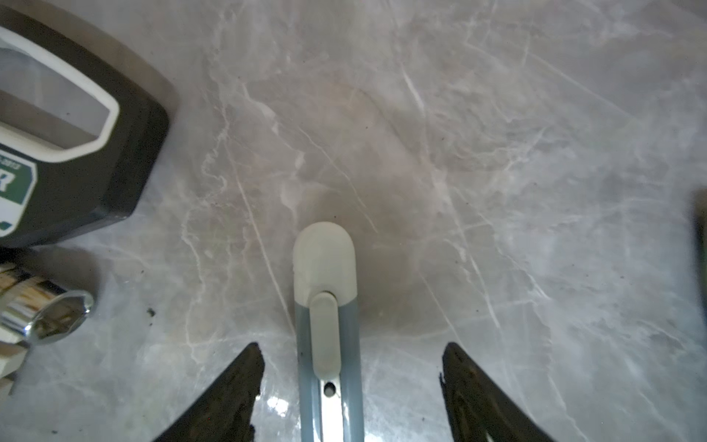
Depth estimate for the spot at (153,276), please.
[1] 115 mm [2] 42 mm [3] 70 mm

1

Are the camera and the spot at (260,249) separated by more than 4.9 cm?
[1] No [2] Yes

2

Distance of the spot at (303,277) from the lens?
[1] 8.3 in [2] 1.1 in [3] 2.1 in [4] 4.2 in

4

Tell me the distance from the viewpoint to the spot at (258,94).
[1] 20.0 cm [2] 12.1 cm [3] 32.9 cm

2

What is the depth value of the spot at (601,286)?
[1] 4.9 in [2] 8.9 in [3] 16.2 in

1

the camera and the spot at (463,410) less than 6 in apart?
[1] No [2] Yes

2

